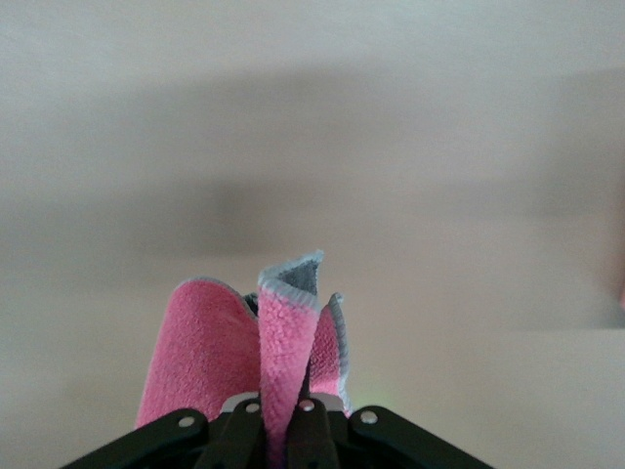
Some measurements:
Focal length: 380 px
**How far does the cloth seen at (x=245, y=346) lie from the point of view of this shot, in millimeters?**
168 millimeters.

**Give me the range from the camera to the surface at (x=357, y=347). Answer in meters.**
0.554 meters.

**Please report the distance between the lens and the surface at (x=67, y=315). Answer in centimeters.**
56.7 centimeters.

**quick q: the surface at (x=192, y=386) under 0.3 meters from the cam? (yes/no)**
Yes.

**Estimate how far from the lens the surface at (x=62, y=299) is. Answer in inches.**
21.8 inches.

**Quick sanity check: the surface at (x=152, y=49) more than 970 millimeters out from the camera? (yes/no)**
No.

